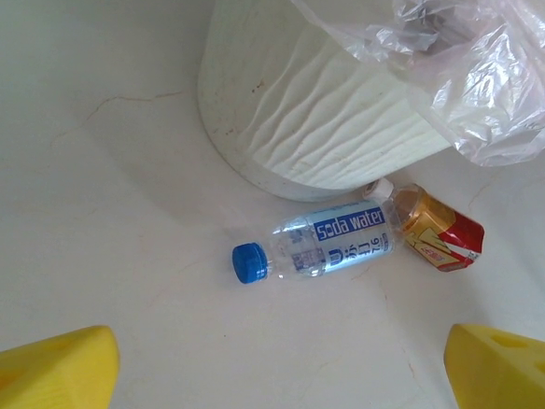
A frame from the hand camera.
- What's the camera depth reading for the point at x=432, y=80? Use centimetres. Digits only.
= 15.6
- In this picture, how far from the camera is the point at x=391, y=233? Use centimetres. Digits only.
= 33.6
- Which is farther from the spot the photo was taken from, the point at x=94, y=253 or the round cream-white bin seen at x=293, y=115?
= point at x=94, y=253
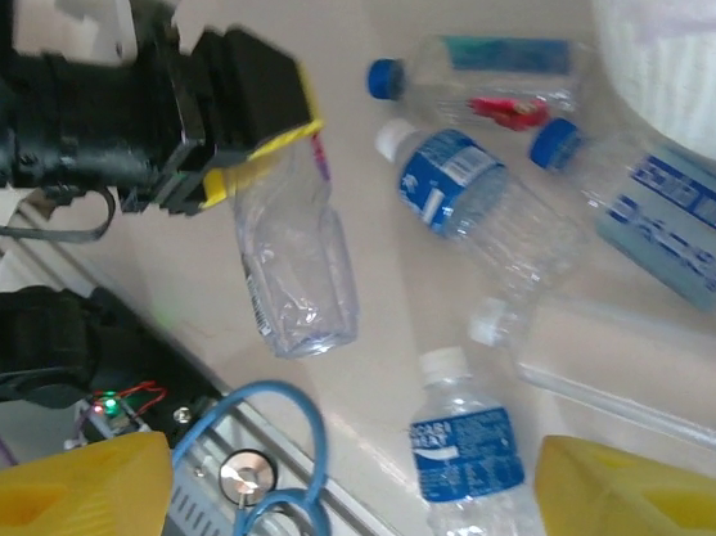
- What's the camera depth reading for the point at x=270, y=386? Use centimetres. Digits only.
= 41.5
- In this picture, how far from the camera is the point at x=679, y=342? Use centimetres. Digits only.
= 28.9
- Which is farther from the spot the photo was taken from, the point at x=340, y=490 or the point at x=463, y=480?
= point at x=340, y=490
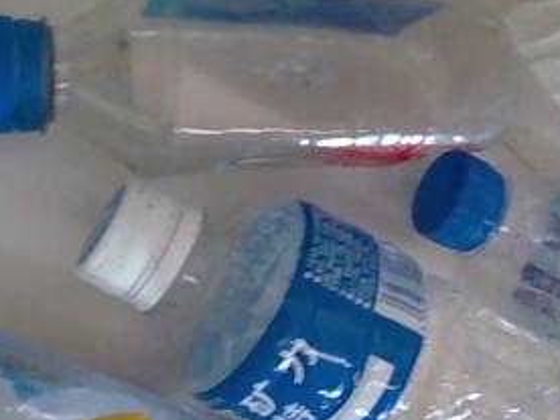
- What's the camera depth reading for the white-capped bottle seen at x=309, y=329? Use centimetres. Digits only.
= 20.9
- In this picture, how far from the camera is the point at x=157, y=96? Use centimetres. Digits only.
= 21.0
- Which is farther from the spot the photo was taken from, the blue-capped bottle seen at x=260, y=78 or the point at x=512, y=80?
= point at x=512, y=80
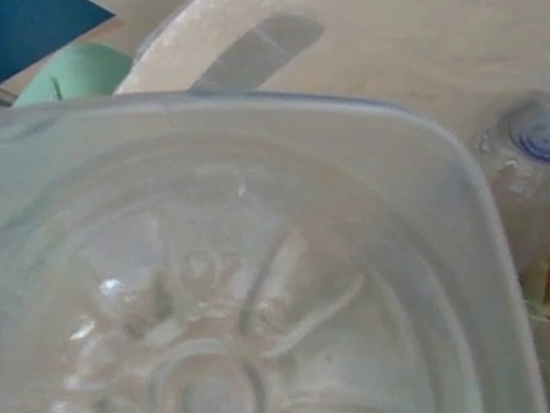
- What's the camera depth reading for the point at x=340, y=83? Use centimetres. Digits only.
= 31.0
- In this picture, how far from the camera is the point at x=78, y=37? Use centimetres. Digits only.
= 70.8
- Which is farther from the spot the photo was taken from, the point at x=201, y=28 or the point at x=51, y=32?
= point at x=51, y=32
